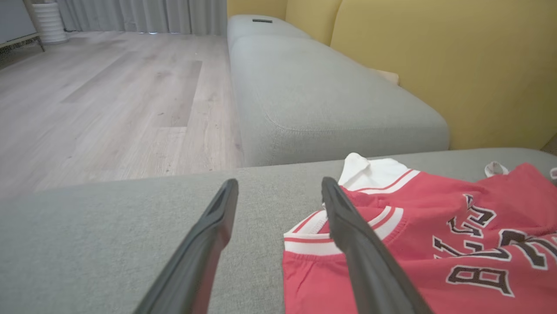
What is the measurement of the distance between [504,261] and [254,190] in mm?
249

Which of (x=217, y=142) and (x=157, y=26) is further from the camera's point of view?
(x=157, y=26)

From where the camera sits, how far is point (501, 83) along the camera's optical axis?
1.658 feet

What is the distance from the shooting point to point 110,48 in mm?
2049

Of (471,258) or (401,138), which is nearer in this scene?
(471,258)

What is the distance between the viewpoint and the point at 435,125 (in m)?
0.571

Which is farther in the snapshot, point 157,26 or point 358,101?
point 157,26

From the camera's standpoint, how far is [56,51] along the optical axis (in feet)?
6.137

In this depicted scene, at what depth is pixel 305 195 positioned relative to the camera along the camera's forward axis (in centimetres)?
26.2

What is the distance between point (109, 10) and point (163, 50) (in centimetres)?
134.5

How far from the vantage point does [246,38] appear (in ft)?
3.755

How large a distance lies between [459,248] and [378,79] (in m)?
0.700

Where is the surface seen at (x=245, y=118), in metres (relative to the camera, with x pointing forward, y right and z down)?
(0.643, -0.099, -0.147)

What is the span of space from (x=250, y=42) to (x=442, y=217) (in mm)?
1127

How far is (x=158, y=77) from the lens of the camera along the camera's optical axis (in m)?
1.529

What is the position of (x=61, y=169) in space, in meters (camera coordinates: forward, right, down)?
(0.749, -0.801, 0.010)

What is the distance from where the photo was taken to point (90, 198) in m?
0.244

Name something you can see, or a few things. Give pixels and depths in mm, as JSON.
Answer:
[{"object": "wooden floor", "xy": [109, 96], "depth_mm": 1234}]
